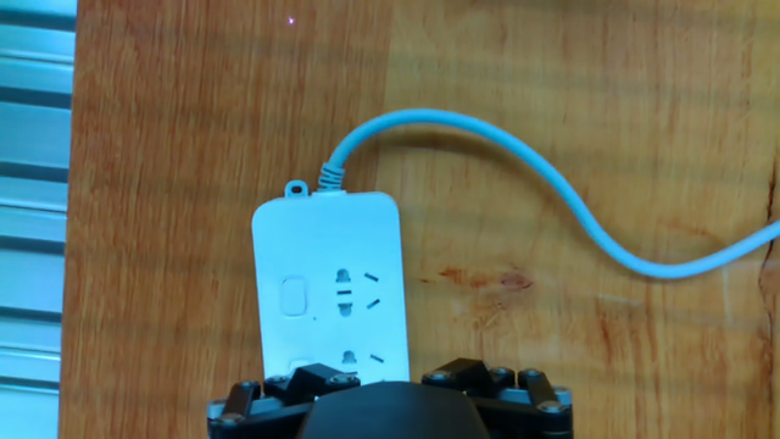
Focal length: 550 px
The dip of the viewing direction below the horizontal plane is 85 degrees.
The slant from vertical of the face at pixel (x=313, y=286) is 88 degrees.
